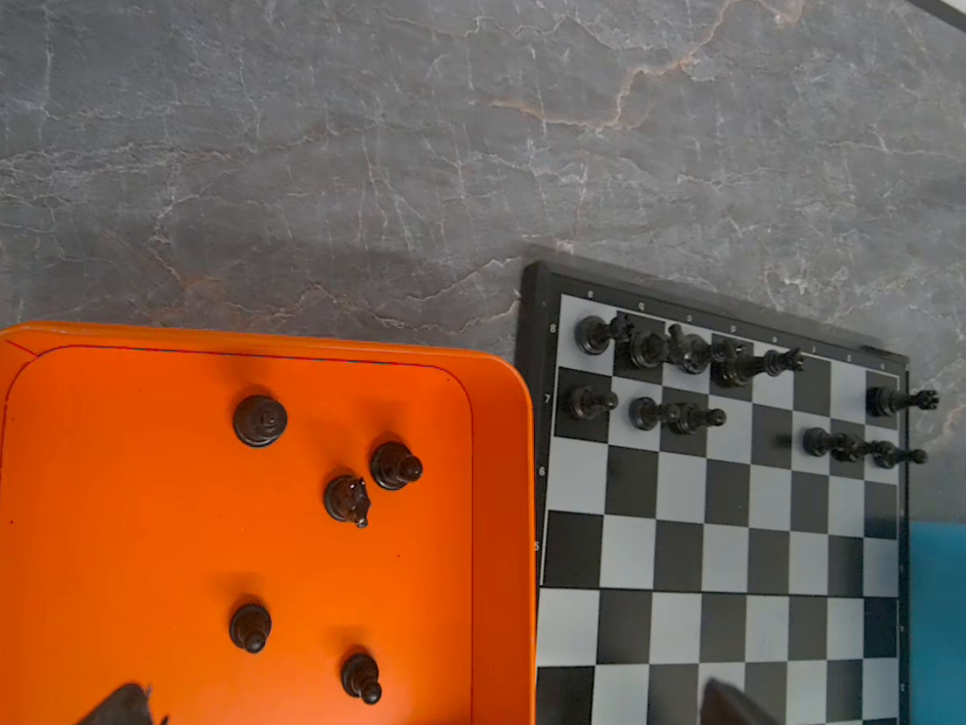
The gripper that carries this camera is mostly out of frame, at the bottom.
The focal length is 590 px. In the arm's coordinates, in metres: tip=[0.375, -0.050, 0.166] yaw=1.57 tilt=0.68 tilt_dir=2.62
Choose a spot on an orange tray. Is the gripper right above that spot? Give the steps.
Orange tray: pixel (103, 522)
Going straight down, the gripper lands at: (278, 553)
Gap right in the image ≈ -0.064 m
Gap up in the image ≈ 0.014 m
Image right, in the arm's axes = (cos(yaw), sin(yaw)) = (cos(1.57), sin(1.57)) = (0.001, 1.000)
Image up, in the arm's axes = (-sin(yaw), cos(yaw)) = (-1.000, 0.001)
Move = gap right * image right + gap up * image up = -0.064 * (0.001, 1.000) + 0.014 * (-1.000, 0.001) = (-0.014, -0.064) m
Goal = tip + move = (0.375, -0.050) + (-0.014, -0.064) = (0.361, -0.114) m
Length of the move = sqrt((-0.014)^2 + (-0.064)^2) = 0.066 m
Lined up (within 0.02 m)? 0.066 >= 0.02, so no
